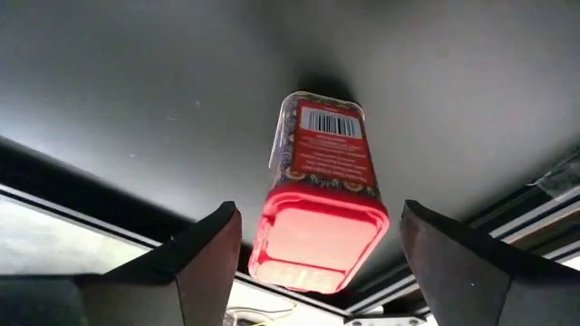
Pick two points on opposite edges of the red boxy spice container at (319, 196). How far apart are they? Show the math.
Physical span ≈ 10.1 cm
Opposite edges: (308, 291), (348, 101)
Span in the image = √((348 - 308)² + (291 - 101)²) = 194 px
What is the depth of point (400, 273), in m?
0.257
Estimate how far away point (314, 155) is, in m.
0.126
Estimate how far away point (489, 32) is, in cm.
13.9
